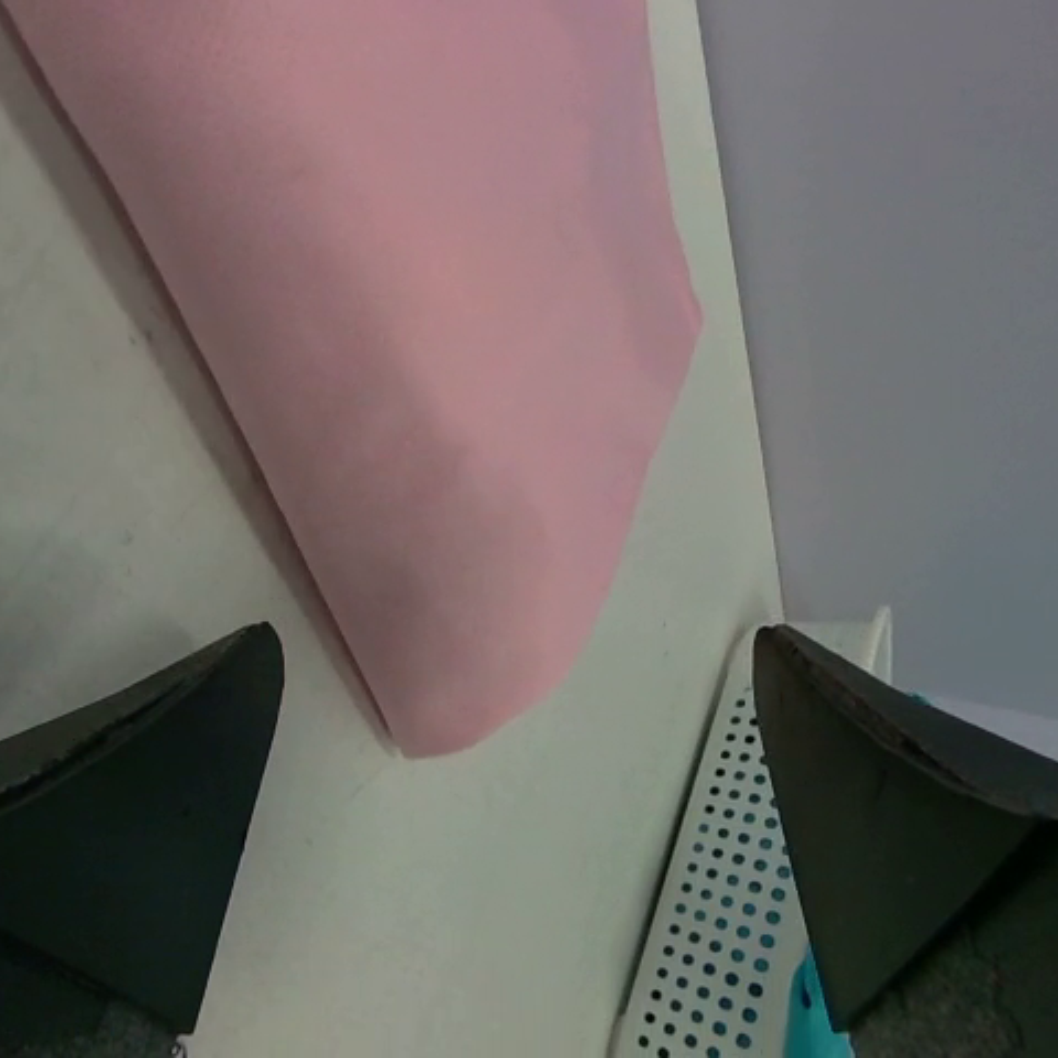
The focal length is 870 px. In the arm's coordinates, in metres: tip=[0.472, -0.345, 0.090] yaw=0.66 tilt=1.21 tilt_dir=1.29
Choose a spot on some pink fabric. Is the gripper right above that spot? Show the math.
Pink fabric: at (397, 203)
Going straight down, the gripper lands at: (231, 580)
Error right in the picture ≈ 0.010 m
Error up in the picture ≈ 0.071 m
Picture right, in the arm's axes = (cos(yaw), sin(yaw)) = (cos(0.66), sin(0.66)) = (0.790, 0.613)
Picture up, in the arm's axes = (-sin(yaw), cos(yaw)) = (-0.613, 0.790)
Move = error right · picture right + error up · picture up = 0.010 · (0.790, 0.613) + 0.071 · (-0.613, 0.790) = (-0.036, 0.062) m
Target = tip + move = (0.472, -0.345) + (-0.036, 0.062) = (0.436, -0.283) m
Distance to move = √((-0.036)² + 0.062²) = 0.072 m
Lined up (within 0.02 m)? 0.072 ≥ 0.02, so no
